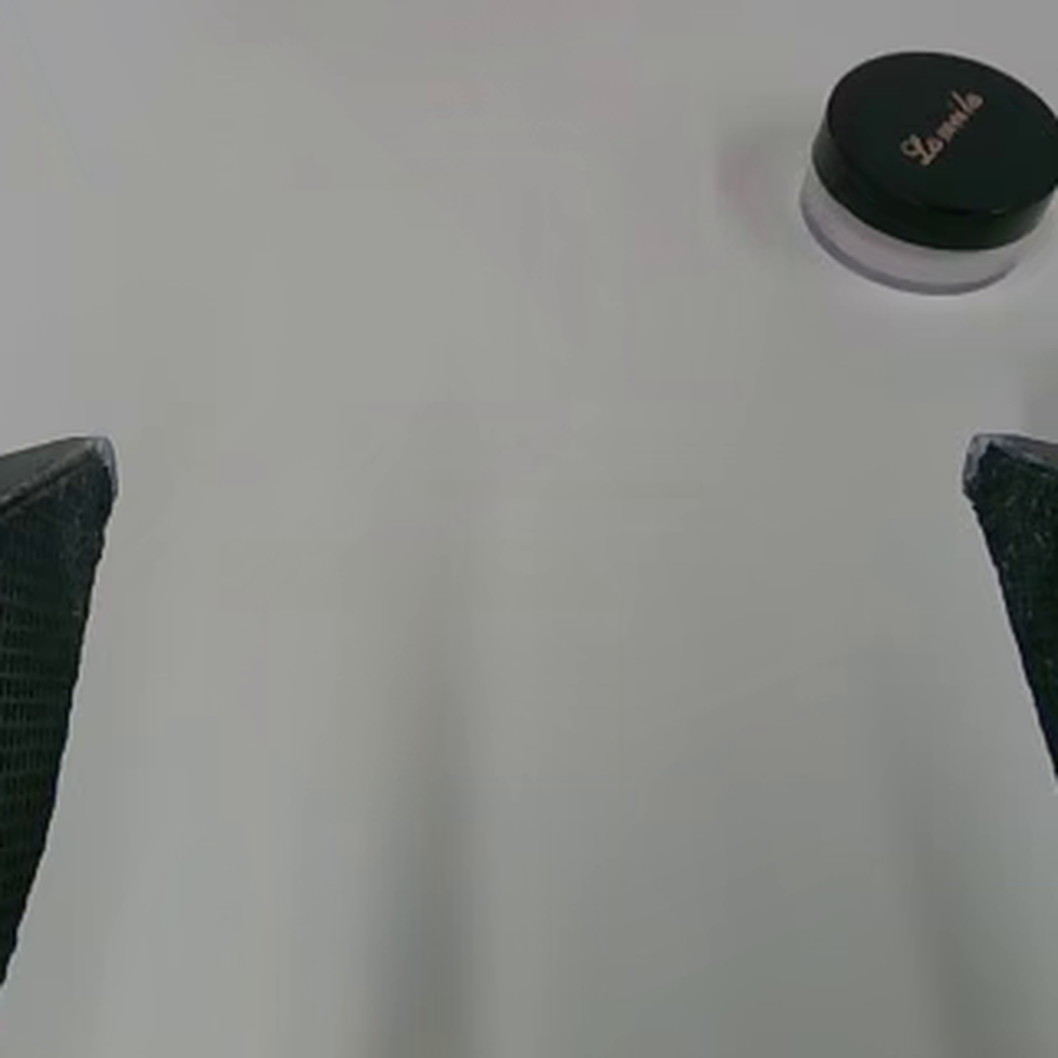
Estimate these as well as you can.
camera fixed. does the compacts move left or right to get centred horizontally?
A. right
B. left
B.
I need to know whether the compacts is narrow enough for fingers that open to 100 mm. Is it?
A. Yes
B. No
A.
